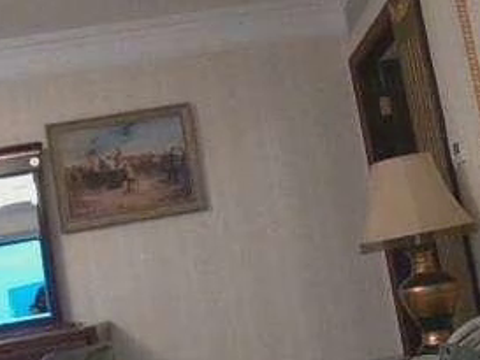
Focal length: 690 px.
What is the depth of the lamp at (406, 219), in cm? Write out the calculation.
Real size ≈ 56.2 cm
Edge pixels: (373, 166), (456, 298)
Size in the image = √((456 − 373)² + (298 − 166)²) = 156 px
Distance from the camera = focal length × real size / size in the image = 690 × 56.2 / 156 = 248.6 cm
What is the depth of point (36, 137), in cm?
372.7
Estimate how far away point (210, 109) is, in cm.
382.0
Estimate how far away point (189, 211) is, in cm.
373.5
